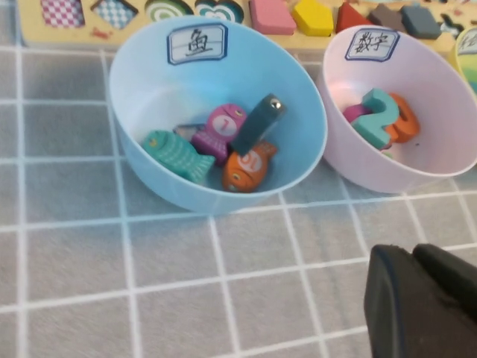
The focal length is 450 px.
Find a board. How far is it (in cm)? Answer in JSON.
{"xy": [54, 24], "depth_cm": 28.1}
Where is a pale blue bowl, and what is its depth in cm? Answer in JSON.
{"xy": [159, 92], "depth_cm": 27.8}
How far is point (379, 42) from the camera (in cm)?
31.9
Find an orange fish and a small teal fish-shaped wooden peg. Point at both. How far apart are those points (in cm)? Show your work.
Orange fish: at (244, 171), depth ~ 25.3 cm
Small teal fish-shaped wooden peg: at (165, 145), depth ~ 24.8 cm
Offset across the image ~ 4.6 cm
Depth offset = 25.3 - 24.8 = 0.5 cm
Distance = sqrt(offset across the image**2 + depth offset**2) = sqrt(4.6**2 + 0.5**2) = 4.6 cm
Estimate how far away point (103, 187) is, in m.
0.24
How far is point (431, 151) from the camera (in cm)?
31.9
